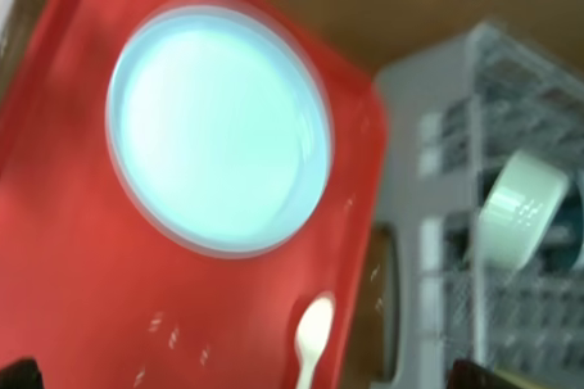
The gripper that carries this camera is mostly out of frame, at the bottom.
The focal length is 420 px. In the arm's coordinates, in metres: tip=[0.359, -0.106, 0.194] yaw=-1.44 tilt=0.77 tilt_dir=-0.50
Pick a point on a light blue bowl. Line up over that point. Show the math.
Light blue bowl: at (217, 113)
Going straight down, the gripper lands at: (91, 318)
Error right in the picture: about 0.084 m
Error up in the picture: about 0.157 m
Picture right, in the arm's axes = (cos(yaw), sin(yaw)) = (cos(-1.44), sin(-1.44)) = (0.130, -0.991)
Picture up, in the arm's axes = (-sin(yaw), cos(yaw)) = (0.991, 0.130)
Move = error right * picture right + error up * picture up = 0.084 * (0.130, -0.991) + 0.157 * (0.991, 0.130) = (0.167, -0.063) m
Target = tip + move = (0.359, -0.106) + (0.167, -0.063) = (0.526, -0.169) m
Length of the move = sqrt(0.167^2 + (-0.063)^2) = 0.178 m
Already lined up (within 0.02 m)? 0.178 >= 0.02, so no
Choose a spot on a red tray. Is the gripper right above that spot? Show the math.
Red tray: at (152, 325)
Going straight down, the gripper lands at: (91, 318)
Error right in the picture: about 0.041 m
Error up in the picture: about -0.005 m
Picture right, in the arm's axes = (cos(yaw), sin(yaw)) = (cos(-1.44), sin(-1.44)) = (0.130, -0.991)
Picture up, in the arm's axes = (-sin(yaw), cos(yaw)) = (0.991, 0.130)
Move = error right * picture right + error up * picture up = 0.041 * (0.130, -0.991) + (-0.005) * (0.991, 0.130) = (0.000, -0.041) m
Target = tip + move = (0.359, -0.106) + (0.000, -0.041) = (0.359, -0.147) m
Length of the move = sqrt(0.000^2 + (-0.041)^2) = 0.041 m
Lined up (within 0.02 m)? 0.041 >= 0.02, so no
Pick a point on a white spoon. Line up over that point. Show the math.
White spoon: at (317, 319)
Going straight down, the gripper lands at: (91, 318)
Error right in the picture: about 0.180 m
Error up in the picture: about -0.004 m
Picture right, in the arm's axes = (cos(yaw), sin(yaw)) = (cos(-1.44), sin(-1.44)) = (0.130, -0.991)
Picture up, in the arm's axes = (-sin(yaw), cos(yaw)) = (0.991, 0.130)
Move = error right * picture right + error up * picture up = 0.180 * (0.130, -0.991) + (-0.004) * (0.991, 0.130) = (0.019, -0.179) m
Target = tip + move = (0.359, -0.106) + (0.019, -0.179) = (0.378, -0.285) m
Length of the move = sqrt(0.019^2 + (-0.179)^2) = 0.180 m
Already lined up (within 0.02 m)? 0.180 >= 0.02, so no
